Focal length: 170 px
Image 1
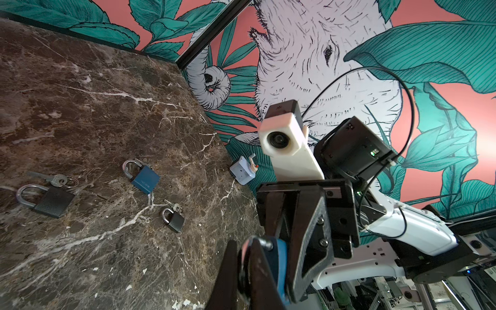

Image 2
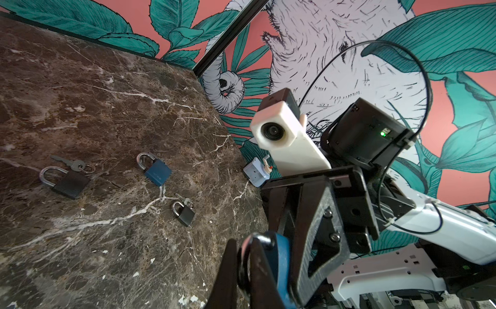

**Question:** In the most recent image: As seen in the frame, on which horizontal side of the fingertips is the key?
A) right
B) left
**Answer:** B

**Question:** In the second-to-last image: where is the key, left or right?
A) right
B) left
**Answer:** B

